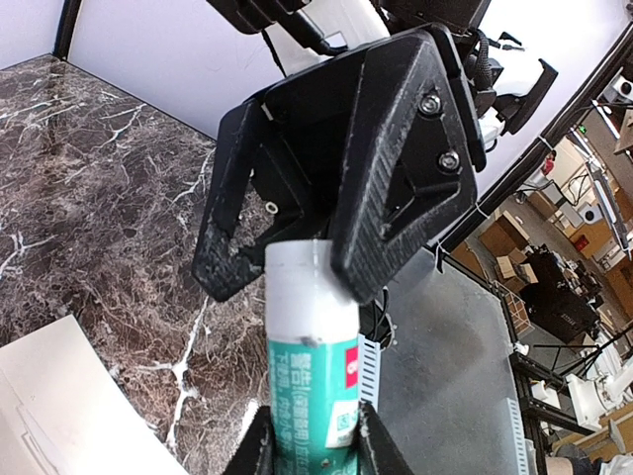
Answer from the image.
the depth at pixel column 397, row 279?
About 59.6 centimetres.

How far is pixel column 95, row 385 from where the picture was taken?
About 24.2 centimetres.

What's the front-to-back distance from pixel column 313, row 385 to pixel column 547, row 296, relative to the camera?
About 262.9 centimetres.

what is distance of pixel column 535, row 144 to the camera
About 55.4 centimetres.

